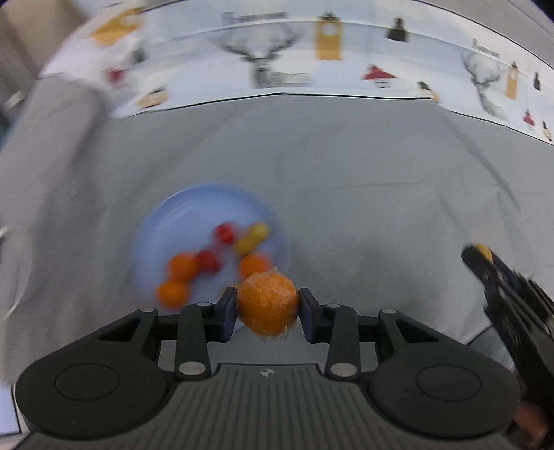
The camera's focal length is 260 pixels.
Need the farther of the surface at (150, 225) and the white printed cloth at (277, 66) from the camera. the white printed cloth at (277, 66)
Depth ordering question: the grey cloth at (364, 180) in front of the orange fruit at (267, 305) relative to the camera? Write 1 for yes and 0 for no. 0
In this photo, does the surface at (406, 353) lie less than 25 millimetres from the point the shot was taken from? Write 1 for yes and 0 for no. 0
which is nearer, the pale blue plate at (186, 214) or the surface at (375, 138) the pale blue plate at (186, 214)
distance camera the surface at (437, 281) approximately 303 millimetres
How do the surface at (223, 349) and the surface at (398, 213) compare, which is closer to the camera? the surface at (223, 349)
